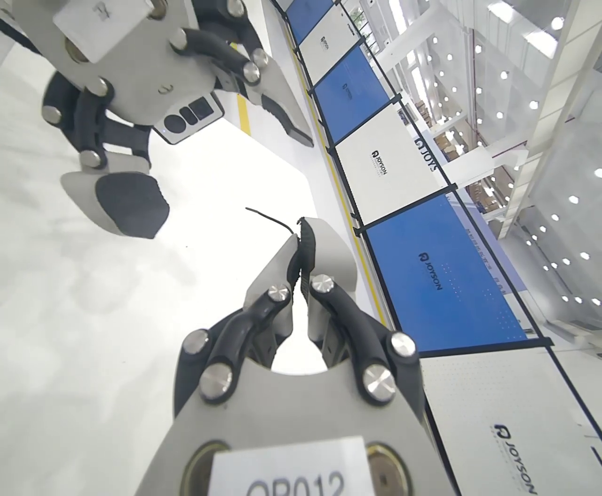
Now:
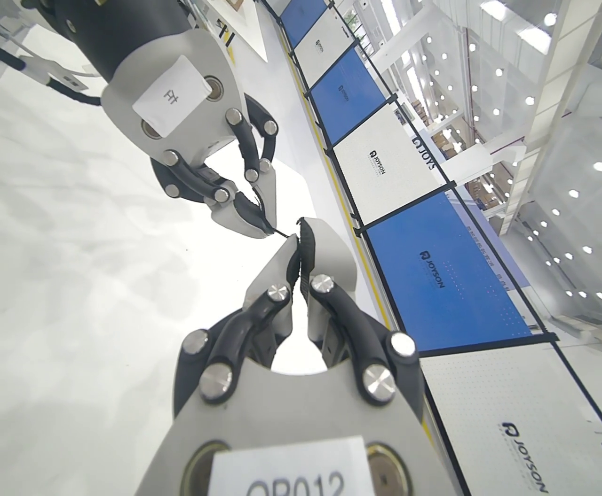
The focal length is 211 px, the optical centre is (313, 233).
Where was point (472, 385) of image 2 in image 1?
[466, 387]
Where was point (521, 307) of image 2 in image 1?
[517, 311]
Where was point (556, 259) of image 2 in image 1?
[553, 264]
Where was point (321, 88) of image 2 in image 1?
[325, 86]
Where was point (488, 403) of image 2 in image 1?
[481, 405]
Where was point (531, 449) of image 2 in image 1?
[521, 451]
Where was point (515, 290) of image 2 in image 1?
[511, 294]
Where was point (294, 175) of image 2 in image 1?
[296, 173]
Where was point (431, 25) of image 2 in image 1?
[437, 25]
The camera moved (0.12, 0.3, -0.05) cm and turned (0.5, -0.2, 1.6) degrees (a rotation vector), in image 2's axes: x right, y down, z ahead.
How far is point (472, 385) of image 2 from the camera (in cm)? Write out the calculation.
In image 1: (466, 387)
Lens distortion: small
Corrected for the turn = (466, 387) rotated by (-0.5, 0.2, -1.6) degrees = (472, 386)
Disparity in y = 386 - 385 = 1 px, too small to triangulate
Estimated depth ≈ 128.7 cm
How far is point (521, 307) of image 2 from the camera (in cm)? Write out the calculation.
In image 1: (517, 311)
Lens distortion: small
Corrected for the turn = (517, 311) rotated by (-0.5, 0.2, -1.6) degrees = (521, 308)
Disparity in y = 308 - 307 = 1 px, too small to triangulate
Estimated depth ≈ 126.3 cm
